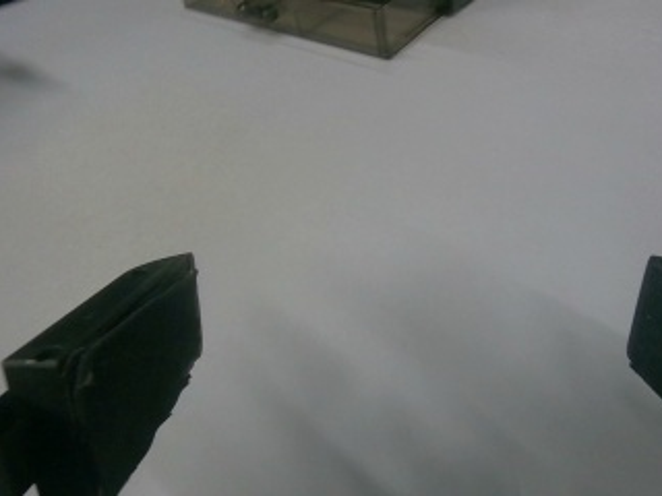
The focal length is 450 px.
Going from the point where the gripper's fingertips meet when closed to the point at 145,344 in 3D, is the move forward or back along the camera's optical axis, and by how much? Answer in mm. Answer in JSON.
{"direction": "back", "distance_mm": 39}

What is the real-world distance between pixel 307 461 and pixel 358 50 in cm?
25.0

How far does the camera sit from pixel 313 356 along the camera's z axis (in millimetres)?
152

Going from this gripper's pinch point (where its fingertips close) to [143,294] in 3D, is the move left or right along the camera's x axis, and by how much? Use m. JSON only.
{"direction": "left", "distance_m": 0.048}

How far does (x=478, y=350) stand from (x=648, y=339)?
67 millimetres

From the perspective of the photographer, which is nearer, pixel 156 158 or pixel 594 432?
pixel 594 432

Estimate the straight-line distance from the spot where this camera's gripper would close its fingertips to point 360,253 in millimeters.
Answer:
67

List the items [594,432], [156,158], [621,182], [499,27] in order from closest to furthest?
[594,432]
[621,182]
[156,158]
[499,27]

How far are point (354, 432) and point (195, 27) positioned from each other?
0.351m

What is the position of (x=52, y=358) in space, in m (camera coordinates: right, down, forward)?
(-0.034, 0.014, 0.059)

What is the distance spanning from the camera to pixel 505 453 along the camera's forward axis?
0.119 m

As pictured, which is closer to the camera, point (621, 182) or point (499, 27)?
point (621, 182)

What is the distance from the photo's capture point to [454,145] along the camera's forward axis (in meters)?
0.211

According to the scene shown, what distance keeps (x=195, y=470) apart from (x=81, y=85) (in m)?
0.299

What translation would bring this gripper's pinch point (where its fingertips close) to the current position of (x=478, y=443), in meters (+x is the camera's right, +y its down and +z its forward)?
(0.023, 0.048, 0.011)

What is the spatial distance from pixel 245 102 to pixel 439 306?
0.185 m

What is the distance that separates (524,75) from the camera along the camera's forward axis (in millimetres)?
240

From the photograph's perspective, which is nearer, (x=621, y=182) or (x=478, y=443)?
(x=478, y=443)

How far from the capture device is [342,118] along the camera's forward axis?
0.244 m

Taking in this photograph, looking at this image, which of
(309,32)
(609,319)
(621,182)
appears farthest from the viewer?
(309,32)

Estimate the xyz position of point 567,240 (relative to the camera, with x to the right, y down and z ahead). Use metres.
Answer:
(0.089, -0.003, 0.162)

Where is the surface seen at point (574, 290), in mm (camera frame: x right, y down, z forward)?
(83, 15, 148)

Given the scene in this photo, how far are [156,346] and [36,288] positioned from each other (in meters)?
0.158

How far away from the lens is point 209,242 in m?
0.198

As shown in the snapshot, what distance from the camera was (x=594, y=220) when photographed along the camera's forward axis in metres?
0.166

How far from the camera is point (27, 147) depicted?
28.5 centimetres

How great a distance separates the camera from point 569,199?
175mm
